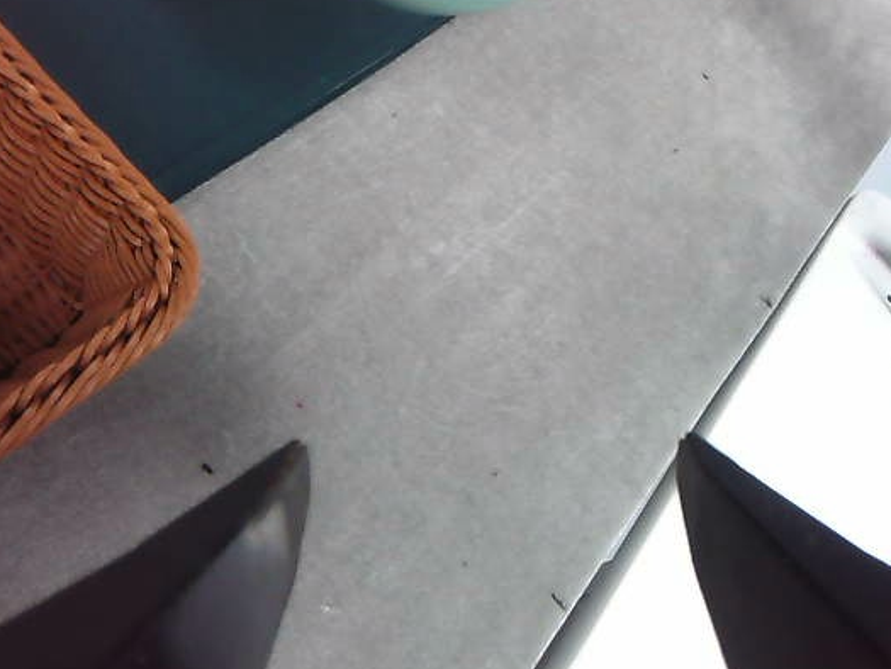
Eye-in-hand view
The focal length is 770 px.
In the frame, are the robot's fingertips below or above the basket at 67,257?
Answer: Below
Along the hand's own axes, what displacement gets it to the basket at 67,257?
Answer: Left by 6.4in, then down by 1.0in, then forward by 6.8in
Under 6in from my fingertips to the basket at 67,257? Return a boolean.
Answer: False
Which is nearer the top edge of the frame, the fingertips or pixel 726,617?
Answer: The fingertips
